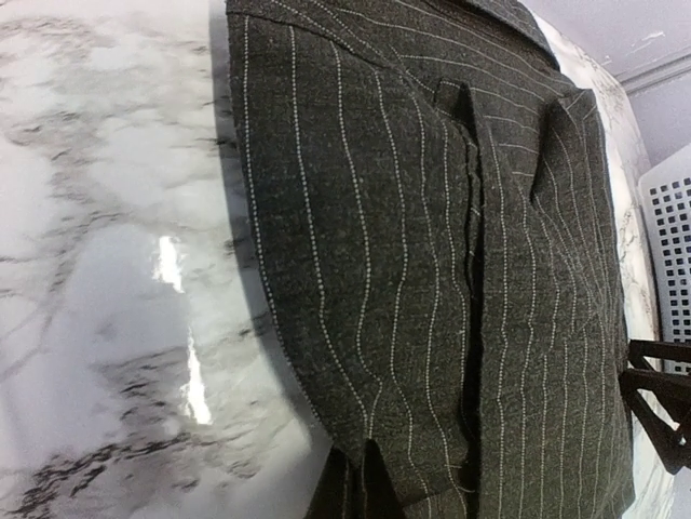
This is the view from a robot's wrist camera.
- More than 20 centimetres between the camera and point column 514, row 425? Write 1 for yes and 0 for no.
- 0
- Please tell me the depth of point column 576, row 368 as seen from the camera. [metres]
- Roughly 0.111 metres
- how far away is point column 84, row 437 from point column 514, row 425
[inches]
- Roughly 4.6 inches
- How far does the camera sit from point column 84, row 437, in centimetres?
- Roughly 6.3 centimetres
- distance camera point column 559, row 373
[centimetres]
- Roughly 10.7 centimetres
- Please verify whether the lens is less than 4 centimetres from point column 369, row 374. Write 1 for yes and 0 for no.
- 0
